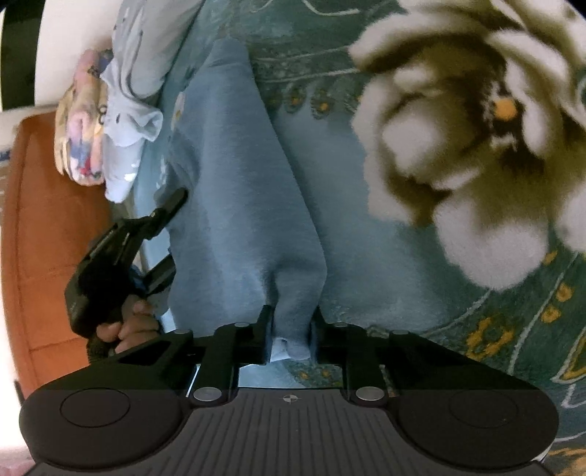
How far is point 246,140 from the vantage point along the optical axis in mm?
178

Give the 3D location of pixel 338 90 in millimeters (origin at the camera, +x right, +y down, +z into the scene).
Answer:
(29, -97, 144)

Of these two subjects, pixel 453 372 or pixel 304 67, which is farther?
pixel 304 67

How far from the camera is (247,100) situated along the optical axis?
186mm

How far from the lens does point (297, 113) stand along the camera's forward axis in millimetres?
171

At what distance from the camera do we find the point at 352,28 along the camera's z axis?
0.124 metres

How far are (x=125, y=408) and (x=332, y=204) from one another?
14.7cm

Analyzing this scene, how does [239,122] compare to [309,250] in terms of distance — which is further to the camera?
[239,122]

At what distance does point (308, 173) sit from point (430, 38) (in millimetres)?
115

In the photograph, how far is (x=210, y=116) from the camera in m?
0.191

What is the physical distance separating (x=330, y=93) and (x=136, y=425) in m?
0.180

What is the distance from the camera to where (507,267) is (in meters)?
0.094

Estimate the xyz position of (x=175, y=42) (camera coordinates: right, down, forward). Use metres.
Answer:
(-0.174, -0.318, 0.301)

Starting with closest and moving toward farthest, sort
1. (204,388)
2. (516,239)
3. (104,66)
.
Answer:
(204,388) < (516,239) < (104,66)

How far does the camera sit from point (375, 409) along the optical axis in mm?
51

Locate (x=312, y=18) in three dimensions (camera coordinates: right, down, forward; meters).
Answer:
(0.016, -0.162, 0.139)

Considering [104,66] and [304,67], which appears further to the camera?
[104,66]

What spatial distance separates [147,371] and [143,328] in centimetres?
20.3

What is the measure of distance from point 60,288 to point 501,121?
1.262 metres

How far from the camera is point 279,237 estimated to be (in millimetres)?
150

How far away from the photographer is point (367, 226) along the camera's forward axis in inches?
5.84

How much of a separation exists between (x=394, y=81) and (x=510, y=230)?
94 millimetres

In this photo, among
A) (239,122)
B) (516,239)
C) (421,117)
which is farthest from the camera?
(239,122)
